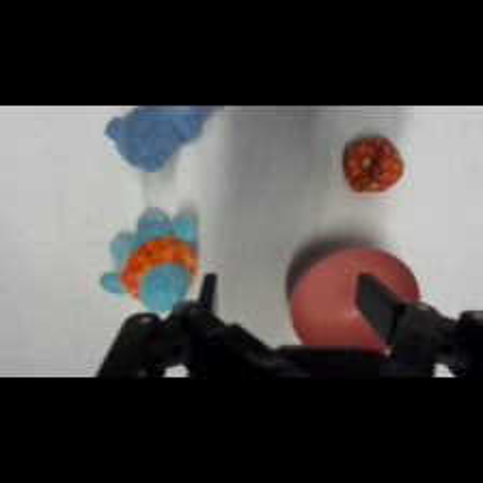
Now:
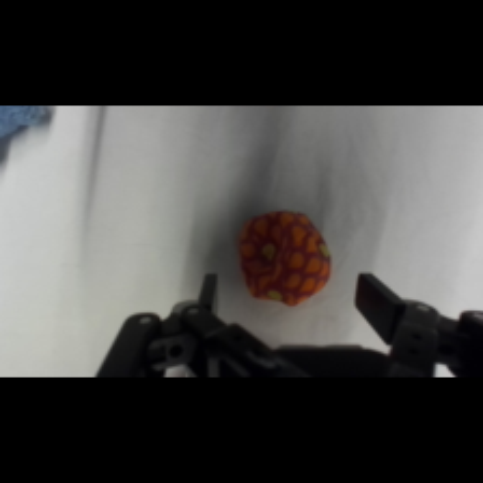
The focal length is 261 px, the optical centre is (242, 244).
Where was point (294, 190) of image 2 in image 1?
[373, 124]
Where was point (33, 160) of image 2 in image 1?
[217, 129]
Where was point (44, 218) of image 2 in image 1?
[226, 163]
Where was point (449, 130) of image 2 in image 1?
out of view
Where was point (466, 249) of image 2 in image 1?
out of view
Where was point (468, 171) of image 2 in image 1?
out of view
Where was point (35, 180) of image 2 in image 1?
[219, 140]
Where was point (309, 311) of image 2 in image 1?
[383, 199]
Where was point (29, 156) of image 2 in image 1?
[214, 126]
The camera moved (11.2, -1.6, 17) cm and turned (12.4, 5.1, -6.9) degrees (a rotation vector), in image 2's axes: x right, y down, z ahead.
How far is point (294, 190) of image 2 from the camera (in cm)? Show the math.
In image 1: (373, 124)
Lens distortion: small
Corrected for the turn = (373, 124) rotated by (-12.4, -5.1, 6.9) degrees = (347, 203)
Shift in x = 347 - 294 = 53 px
Pixels from centre = 347 - 242 = 105 px
Depth = (focal length × move right - pixels from centre × move ahead) / shift = (261 × 11.2 - 105 × 17) / 53 = (2923.2 - 1785) / 53 = 1138.2 / 53 = 21.5 cm
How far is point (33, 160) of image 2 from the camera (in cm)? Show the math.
In image 1: (217, 129)
Lens distortion: small
Corrected for the turn = (217, 129) rotated by (-12.4, -5.1, 6.9) degrees = (206, 187)
Shift in x = 206 - 33 = 173 px
Pixels from centre = 206 - 242 = -36 px
Depth = (focal length × move right - pixels from centre × move ahead) / shift = (261 × 11.2 - (-36) × 17) / 173 = (2923.2 - (-612)) / 173 = 3535.2 / 173 = 20.4 cm
